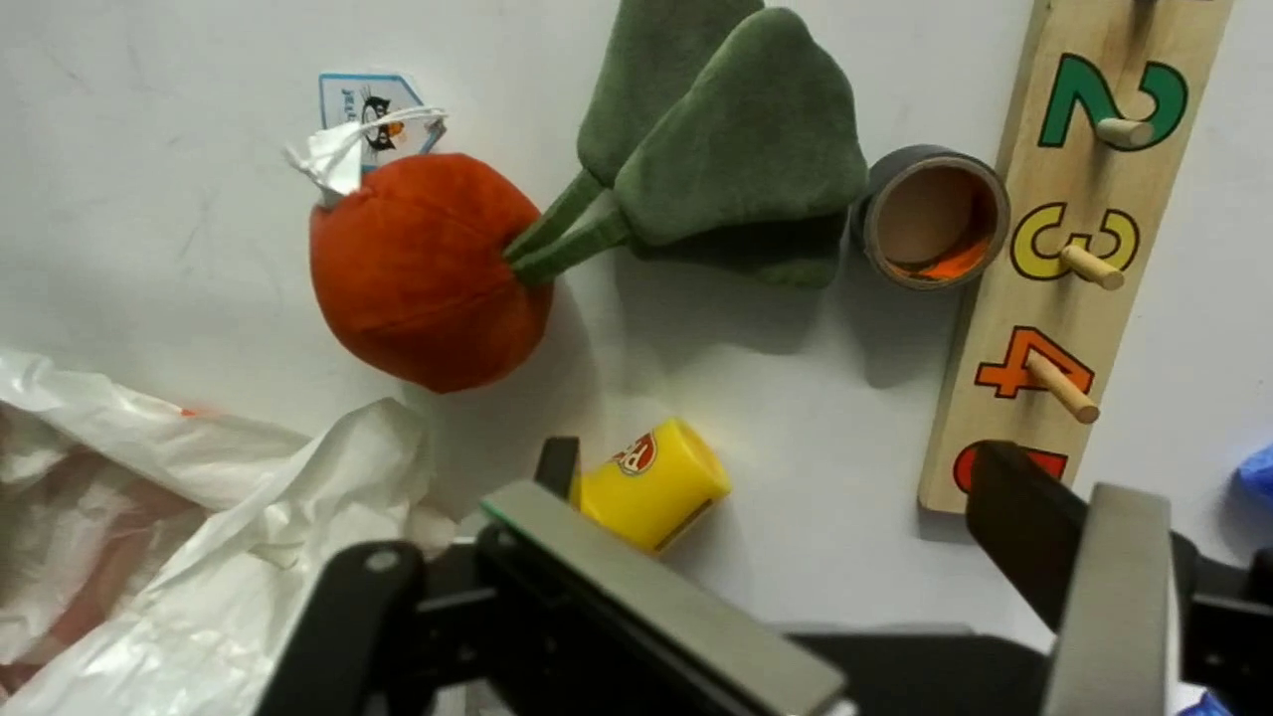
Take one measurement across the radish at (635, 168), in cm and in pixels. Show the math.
Actual size ≈ 17.5 cm
Opposite edges: (312, 262), (854, 105)
Size in pixels = √((854 − 312)² + (262 − 105)²) = 564 px
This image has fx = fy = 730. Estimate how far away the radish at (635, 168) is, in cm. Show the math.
Depth = focal length × actual size ÷ size in pixels = 730 × 17.5 ÷ 564 = 22.7 cm
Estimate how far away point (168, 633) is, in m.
0.193
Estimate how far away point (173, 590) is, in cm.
20.0
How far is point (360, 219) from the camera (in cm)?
21.9
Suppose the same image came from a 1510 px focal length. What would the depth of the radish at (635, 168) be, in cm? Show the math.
Depth = focal length × actual size ÷ size in pixels = 1510 × 17.5 ÷ 564 = 46.9 cm
